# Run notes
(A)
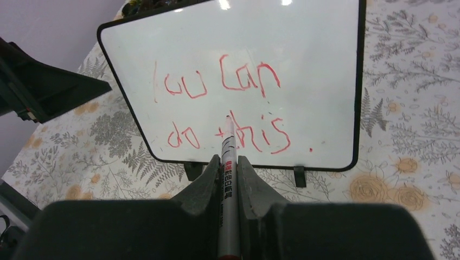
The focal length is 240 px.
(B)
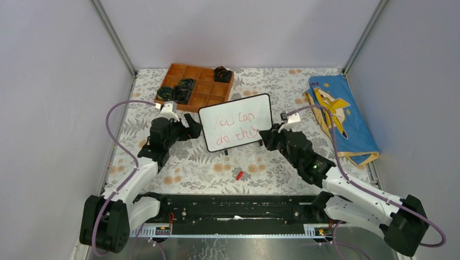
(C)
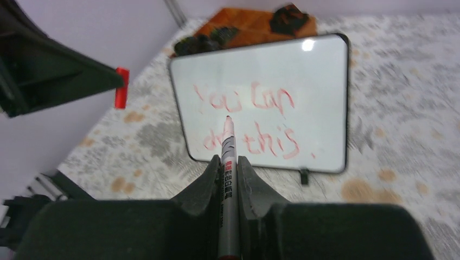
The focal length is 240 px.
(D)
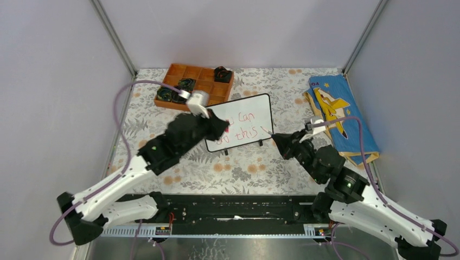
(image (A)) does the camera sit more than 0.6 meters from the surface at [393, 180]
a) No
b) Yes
a
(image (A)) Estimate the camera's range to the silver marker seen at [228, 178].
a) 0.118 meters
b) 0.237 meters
a
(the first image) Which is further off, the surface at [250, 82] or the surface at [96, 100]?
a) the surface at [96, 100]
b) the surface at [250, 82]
a
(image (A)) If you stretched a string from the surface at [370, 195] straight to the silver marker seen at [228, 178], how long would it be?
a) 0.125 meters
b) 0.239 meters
b
